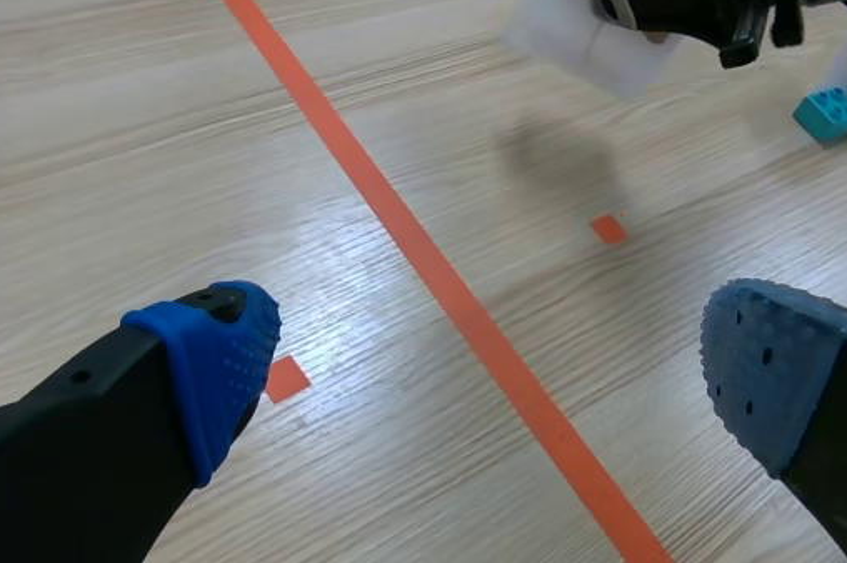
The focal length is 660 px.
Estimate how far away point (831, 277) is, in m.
0.416
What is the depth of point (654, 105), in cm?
48.9
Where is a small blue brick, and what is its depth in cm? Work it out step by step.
Position in the image: (827, 112)
Opposite edges: (809, 132), (846, 95)
Apparent size = √((846 − 809)² + (132 − 95)²) = 52 px
Real size ≈ 3.7 cm
Distance from the camera = focal length × real size / apparent size = 660 × 3.7 / 52 = 47.0 cm
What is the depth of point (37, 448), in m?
0.068
